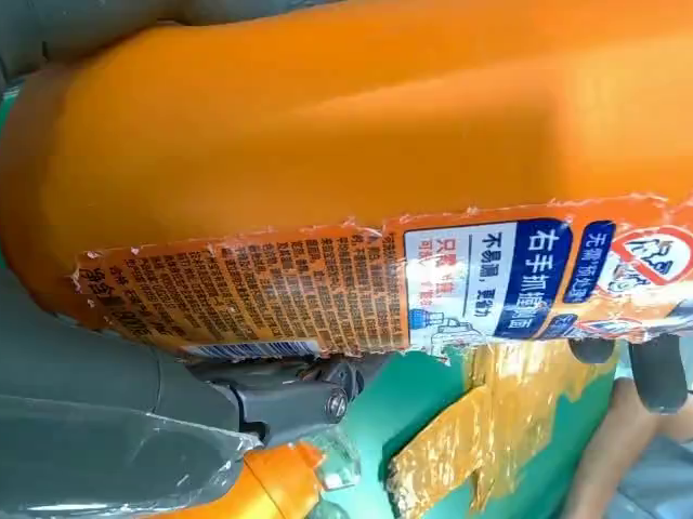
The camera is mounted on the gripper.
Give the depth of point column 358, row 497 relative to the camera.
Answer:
Somewhere near 40.4 centimetres.
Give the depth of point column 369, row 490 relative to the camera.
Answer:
Somewhere near 41.1 centimetres.
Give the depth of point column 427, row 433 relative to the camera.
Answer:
Somewhere near 42.4 centimetres.
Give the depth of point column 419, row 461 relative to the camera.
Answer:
Somewhere near 43.3 centimetres.
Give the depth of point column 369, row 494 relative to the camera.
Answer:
Somewhere near 41.4 centimetres.
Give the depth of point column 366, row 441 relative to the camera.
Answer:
Somewhere near 37.8 centimetres.
